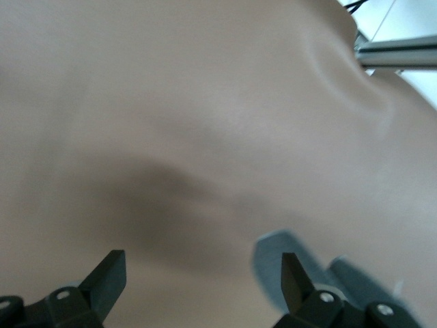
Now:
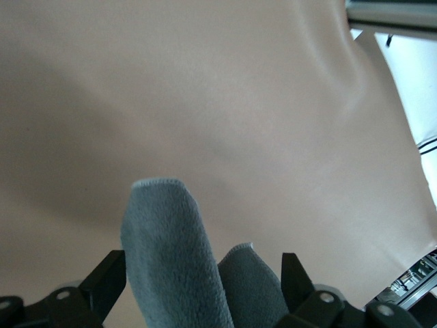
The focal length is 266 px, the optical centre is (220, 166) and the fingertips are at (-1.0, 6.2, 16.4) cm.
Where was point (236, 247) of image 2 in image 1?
[333, 261]
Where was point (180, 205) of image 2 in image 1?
[294, 244]
